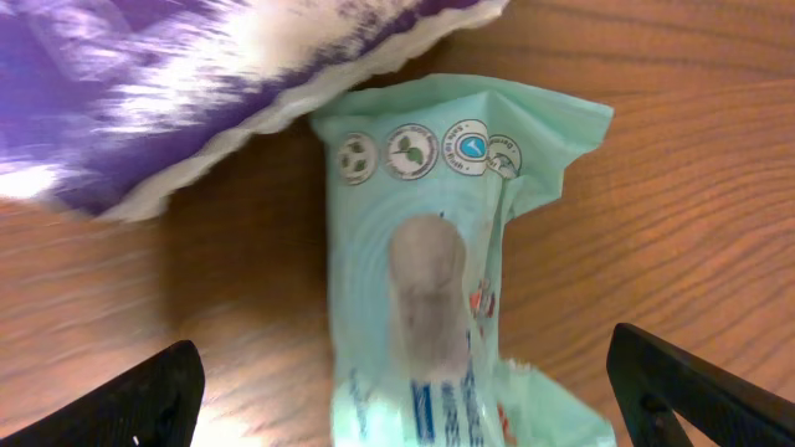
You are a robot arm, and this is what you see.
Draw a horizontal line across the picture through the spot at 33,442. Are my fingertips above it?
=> yes
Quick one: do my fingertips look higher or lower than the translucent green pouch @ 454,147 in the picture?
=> lower
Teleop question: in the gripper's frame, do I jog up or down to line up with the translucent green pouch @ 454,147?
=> up
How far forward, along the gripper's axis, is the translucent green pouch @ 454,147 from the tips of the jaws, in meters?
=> 0.039 meters
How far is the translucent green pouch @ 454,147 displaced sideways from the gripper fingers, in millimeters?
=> right 17 millimeters
